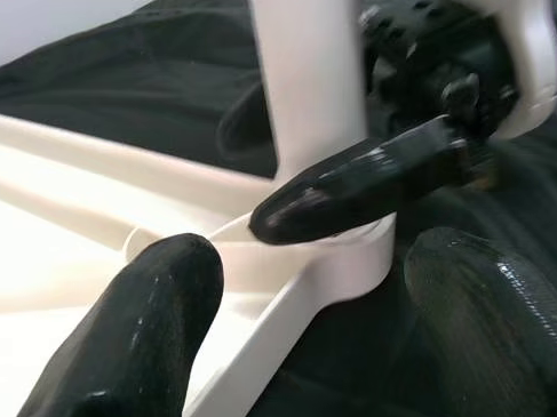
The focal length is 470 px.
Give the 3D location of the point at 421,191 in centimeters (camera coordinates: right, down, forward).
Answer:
(4.5, -0.5, 14.8)

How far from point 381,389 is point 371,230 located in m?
0.06

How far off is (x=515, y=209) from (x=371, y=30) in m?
0.11

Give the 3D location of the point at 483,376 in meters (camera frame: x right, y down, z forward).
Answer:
(0.031, 0.025, 0.069)

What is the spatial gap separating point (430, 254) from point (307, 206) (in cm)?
5.9

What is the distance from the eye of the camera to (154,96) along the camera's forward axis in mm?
374

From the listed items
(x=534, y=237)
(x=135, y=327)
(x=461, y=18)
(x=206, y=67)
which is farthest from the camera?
(x=206, y=67)

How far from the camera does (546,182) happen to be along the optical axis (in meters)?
0.22

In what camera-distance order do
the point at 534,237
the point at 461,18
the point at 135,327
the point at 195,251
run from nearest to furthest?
the point at 135,327 < the point at 195,251 < the point at 461,18 < the point at 534,237

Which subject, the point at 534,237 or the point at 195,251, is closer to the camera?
the point at 195,251

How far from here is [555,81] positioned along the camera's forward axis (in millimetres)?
155

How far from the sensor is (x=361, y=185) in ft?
0.46

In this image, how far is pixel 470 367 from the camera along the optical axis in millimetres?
73

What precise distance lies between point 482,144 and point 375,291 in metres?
0.07

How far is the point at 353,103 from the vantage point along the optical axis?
6.22 inches

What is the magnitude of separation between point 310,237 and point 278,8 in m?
0.07

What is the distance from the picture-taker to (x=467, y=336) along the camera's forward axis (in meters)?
0.07

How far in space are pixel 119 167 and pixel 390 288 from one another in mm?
164

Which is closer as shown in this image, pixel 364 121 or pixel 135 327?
pixel 135 327

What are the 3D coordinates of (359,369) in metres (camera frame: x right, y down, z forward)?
(0.029, 0.057, 0.163)

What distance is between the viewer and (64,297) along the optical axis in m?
0.21

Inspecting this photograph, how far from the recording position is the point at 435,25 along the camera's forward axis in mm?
154

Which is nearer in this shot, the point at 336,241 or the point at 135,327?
the point at 135,327
